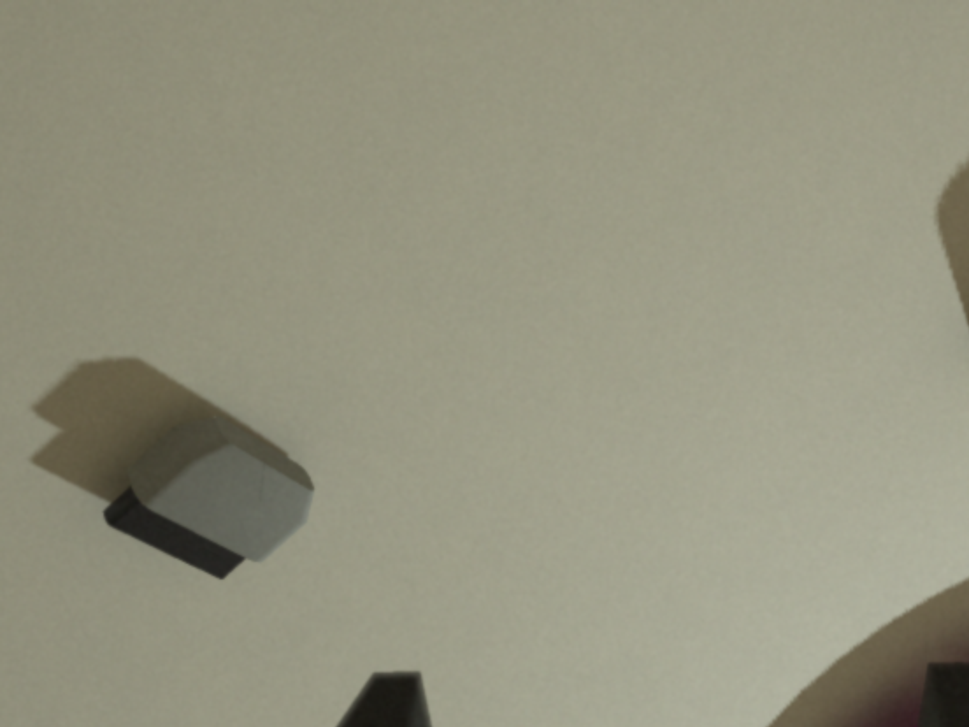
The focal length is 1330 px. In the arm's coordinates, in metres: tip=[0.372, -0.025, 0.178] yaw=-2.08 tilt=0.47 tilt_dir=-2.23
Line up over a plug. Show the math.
Plug: at (213, 497)
Going straight down, the gripper lands at: (317, 125)
Error right in the image ≈ -0.035 m
Error up in the image ≈ -0.061 m
Image right, in the arm's axes = (cos(yaw), sin(yaw)) = (cos(-2.08), sin(-2.08)) = (-0.487, -0.873)
Image up, in the arm's axes = (-sin(yaw), cos(yaw)) = (0.873, -0.487)
Move = error right * image right + error up * image up = -0.035 * (-0.487, -0.873) + (-0.061) * (0.873, -0.487) = (-0.036, 0.060) m
Target = tip + move = (0.372, -0.025) + (-0.036, 0.060) = (0.336, 0.035) m
Distance to move = sqrt((-0.036)^2 + 0.060^2) = 0.070 m
Lined up before the move (within 0.02 m)? 0.070 >= 0.02, so no
